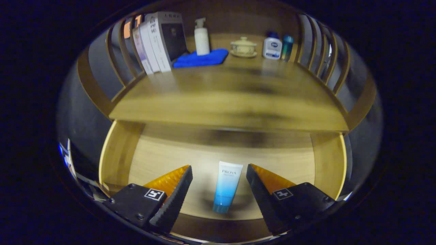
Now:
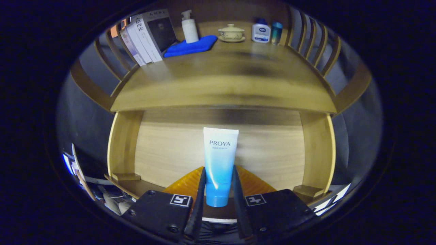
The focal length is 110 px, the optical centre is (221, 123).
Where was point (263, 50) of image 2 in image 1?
[274, 67]
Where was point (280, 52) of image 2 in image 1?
[290, 70]
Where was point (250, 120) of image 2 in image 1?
[259, 143]
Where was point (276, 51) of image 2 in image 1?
[286, 69]
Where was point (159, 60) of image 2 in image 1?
[168, 69]
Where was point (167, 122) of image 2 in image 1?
[168, 139]
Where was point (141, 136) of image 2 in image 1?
[138, 150]
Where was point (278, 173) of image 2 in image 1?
hidden
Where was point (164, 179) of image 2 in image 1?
hidden
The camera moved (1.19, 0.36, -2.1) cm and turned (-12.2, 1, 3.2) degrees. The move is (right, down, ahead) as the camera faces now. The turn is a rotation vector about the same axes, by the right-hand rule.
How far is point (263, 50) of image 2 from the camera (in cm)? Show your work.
Match in image 1: (274, 67)
Lens distortion: too large to triangulate
Depth: about 22.5 cm
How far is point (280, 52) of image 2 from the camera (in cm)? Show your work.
Match in image 1: (290, 70)
Lens distortion: too large to triangulate
Depth: about 22.4 cm
